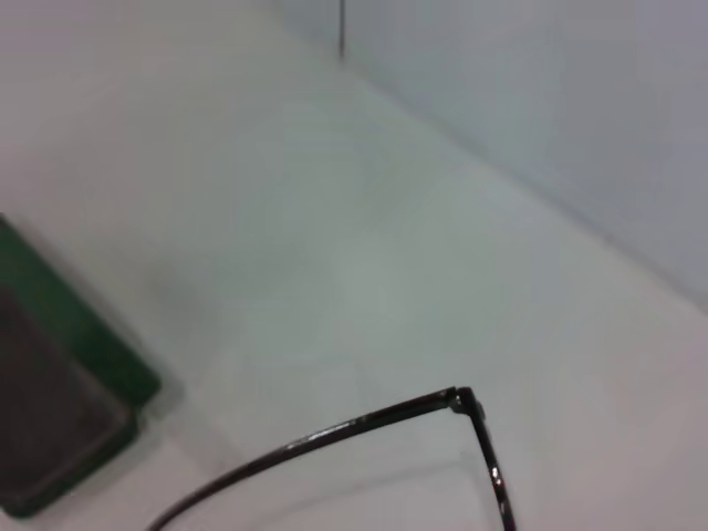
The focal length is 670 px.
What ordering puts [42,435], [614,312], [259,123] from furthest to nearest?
1. [259,123]
2. [614,312]
3. [42,435]

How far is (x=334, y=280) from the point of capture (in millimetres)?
376

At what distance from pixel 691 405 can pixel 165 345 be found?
0.868ft

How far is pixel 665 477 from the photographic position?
30.8 cm

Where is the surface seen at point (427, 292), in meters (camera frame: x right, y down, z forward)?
(0.037, 0.014, 0.376)

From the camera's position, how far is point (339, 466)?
30.0 cm

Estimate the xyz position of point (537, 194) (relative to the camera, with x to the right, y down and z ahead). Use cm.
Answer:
(11.5, -4.8, 43.9)

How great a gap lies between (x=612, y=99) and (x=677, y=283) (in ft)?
0.37

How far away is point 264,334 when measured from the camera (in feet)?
1.14

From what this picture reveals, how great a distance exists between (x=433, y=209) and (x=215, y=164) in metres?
0.14

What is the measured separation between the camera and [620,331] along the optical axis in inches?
14.44

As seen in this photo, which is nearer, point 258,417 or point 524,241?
point 258,417

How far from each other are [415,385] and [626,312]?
0.13 m

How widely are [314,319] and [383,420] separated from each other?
0.07 metres

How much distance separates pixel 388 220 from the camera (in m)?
0.41

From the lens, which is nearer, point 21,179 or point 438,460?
point 438,460

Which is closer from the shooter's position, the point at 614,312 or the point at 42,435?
the point at 42,435

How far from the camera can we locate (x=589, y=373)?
0.35m

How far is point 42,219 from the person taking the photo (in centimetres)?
39.2

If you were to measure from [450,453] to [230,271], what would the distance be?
0.16 m

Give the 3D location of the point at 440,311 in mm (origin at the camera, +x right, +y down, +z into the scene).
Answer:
(43, 24, 367)

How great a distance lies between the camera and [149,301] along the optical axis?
0.36 m

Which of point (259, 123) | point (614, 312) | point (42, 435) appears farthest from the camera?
point (259, 123)
